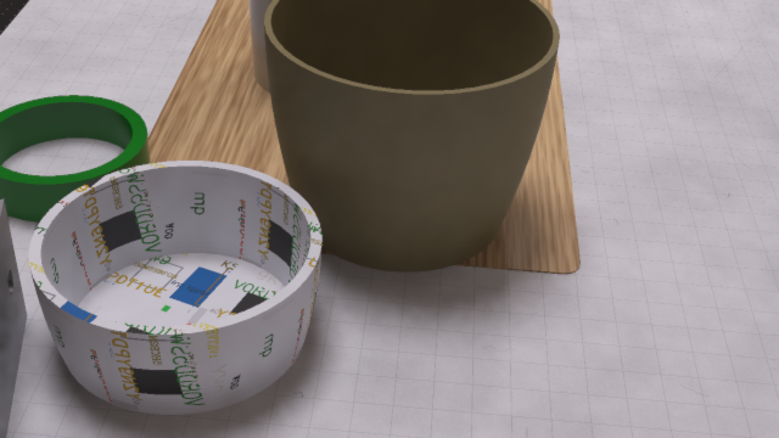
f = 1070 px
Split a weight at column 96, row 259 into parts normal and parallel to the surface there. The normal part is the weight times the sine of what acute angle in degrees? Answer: 10 degrees
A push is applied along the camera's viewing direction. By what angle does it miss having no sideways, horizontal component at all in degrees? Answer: 54 degrees
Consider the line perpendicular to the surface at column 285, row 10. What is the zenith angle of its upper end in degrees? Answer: 89 degrees
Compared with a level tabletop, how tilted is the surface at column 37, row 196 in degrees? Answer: 90 degrees
